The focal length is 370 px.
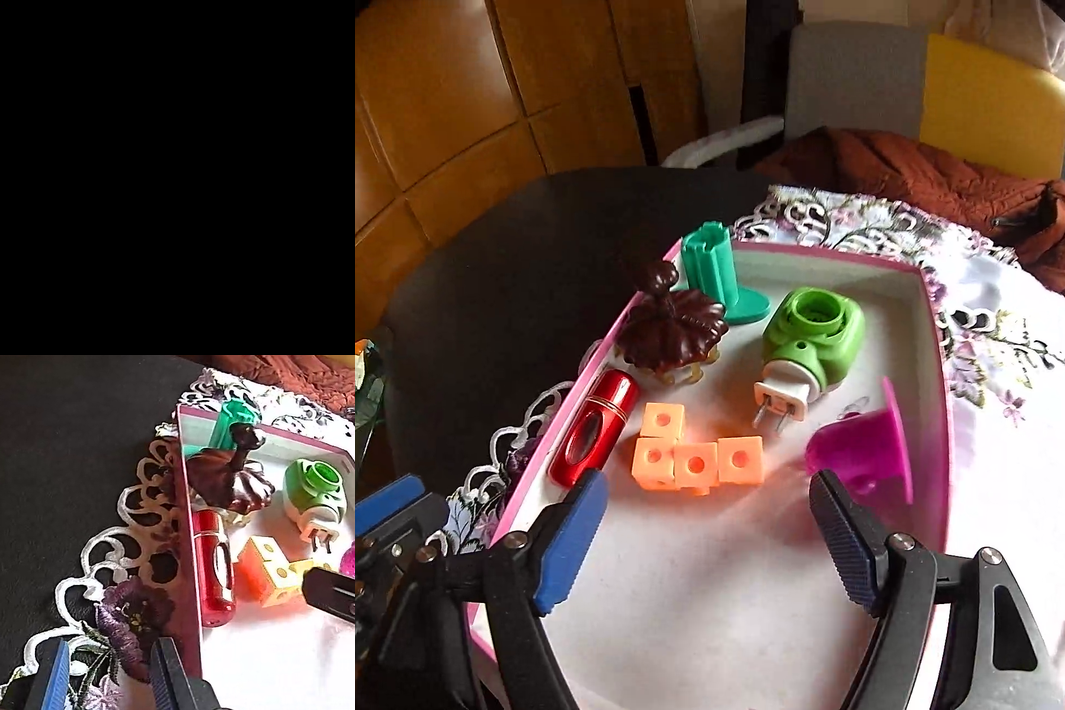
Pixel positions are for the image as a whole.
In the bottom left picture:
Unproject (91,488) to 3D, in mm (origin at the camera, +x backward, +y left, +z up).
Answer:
(-252, 60, 31)

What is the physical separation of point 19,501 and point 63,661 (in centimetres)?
15.5

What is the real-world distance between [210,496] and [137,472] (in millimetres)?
71

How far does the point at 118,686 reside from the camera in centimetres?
16.0

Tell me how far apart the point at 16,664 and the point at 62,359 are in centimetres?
37.8

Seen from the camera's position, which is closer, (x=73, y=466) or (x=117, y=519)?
(x=117, y=519)

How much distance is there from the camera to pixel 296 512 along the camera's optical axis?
0.27m

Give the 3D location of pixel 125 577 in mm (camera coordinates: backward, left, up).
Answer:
(-206, 30, -26)

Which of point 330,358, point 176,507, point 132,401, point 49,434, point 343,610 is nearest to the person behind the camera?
point 343,610

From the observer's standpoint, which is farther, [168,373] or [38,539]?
[168,373]

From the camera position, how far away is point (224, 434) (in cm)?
27.1

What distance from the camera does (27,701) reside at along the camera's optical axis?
0.08 meters

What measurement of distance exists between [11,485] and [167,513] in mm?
111

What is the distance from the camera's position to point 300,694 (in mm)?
182

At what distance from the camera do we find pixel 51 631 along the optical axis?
0.17 metres

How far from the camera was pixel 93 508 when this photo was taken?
0.24 metres

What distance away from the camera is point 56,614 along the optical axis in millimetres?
178

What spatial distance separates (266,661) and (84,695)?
10.1 cm

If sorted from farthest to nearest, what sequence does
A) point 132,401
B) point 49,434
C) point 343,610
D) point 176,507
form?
1. point 132,401
2. point 49,434
3. point 176,507
4. point 343,610

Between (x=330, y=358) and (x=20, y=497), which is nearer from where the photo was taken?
(x=20, y=497)

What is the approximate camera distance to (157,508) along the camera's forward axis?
0.839 ft

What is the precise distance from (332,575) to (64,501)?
0.17 meters

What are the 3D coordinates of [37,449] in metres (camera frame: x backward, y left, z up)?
(-0.266, 0.108, 0.067)
